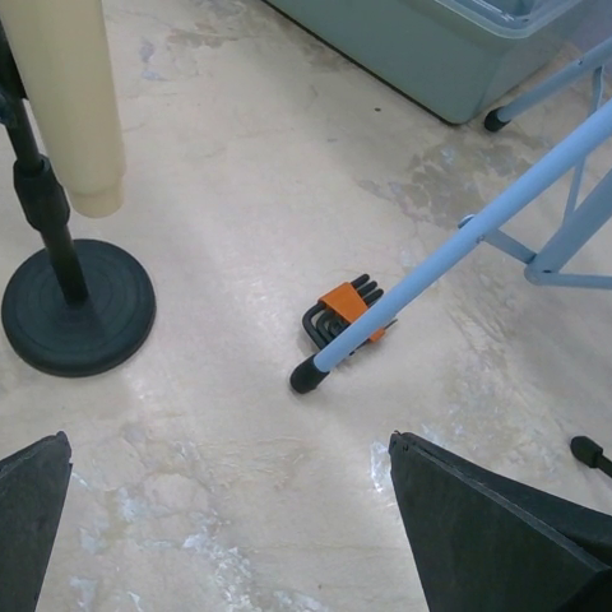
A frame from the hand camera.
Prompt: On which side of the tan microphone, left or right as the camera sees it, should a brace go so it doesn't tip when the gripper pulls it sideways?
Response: right

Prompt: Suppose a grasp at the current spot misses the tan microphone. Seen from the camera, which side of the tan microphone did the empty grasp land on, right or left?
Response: right

